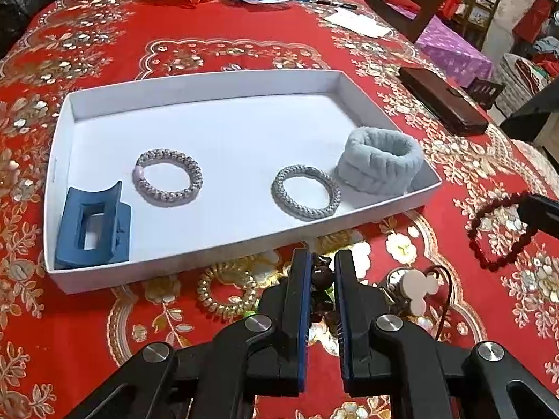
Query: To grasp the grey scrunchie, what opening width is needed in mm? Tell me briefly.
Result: I'd estimate 73 mm.
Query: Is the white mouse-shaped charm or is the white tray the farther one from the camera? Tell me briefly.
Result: The white tray is further.
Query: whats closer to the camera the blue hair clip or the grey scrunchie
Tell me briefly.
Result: The blue hair clip is the nearer one.
